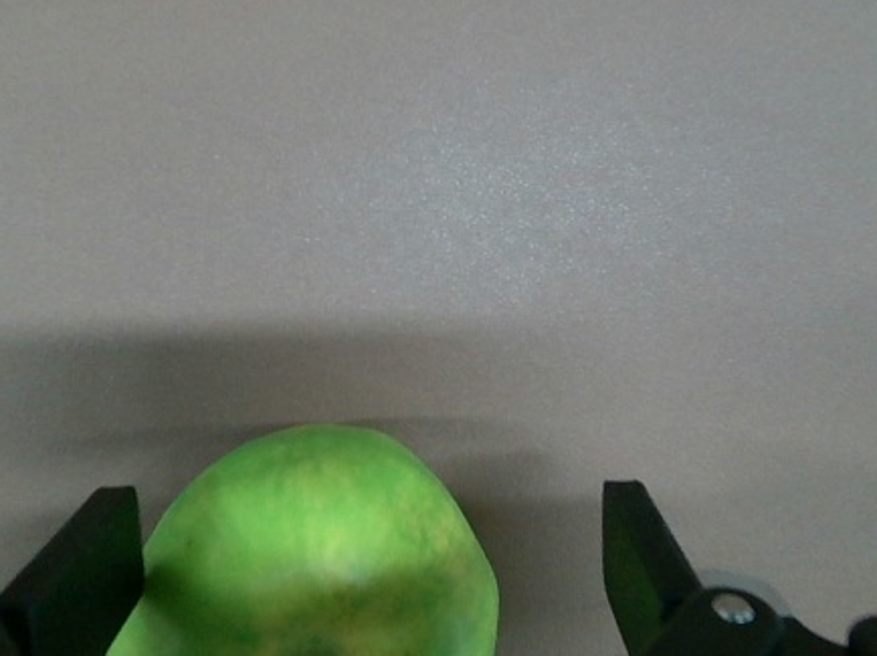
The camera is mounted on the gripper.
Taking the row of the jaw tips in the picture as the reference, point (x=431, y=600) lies below it.
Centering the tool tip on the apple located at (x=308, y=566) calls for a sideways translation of 0.011m to the left.
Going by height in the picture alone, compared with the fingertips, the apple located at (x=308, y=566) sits lower.
